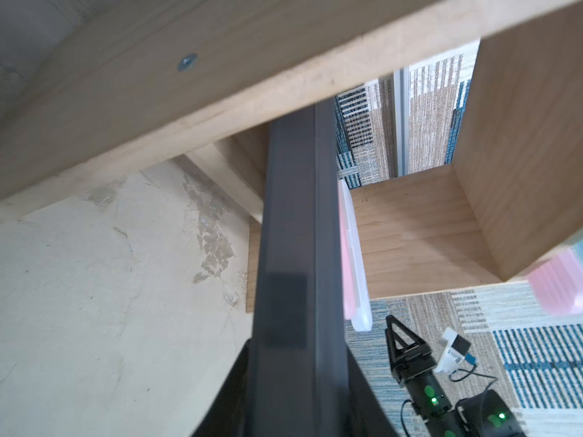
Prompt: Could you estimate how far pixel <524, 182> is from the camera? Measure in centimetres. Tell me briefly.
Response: Pixel <524, 182> is at a depth of 23.7 cm.

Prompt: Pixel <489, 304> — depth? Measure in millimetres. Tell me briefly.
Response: From the lens, pixel <489, 304> is about 686 mm away.

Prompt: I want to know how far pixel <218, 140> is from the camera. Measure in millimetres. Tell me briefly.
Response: From the lens, pixel <218, 140> is about 99 mm away.

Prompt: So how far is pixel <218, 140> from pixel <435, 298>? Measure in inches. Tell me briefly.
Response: In the real scene, pixel <218, 140> and pixel <435, 298> are separated by 33.2 in, point to point.

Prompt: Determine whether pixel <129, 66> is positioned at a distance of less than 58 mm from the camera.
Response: no

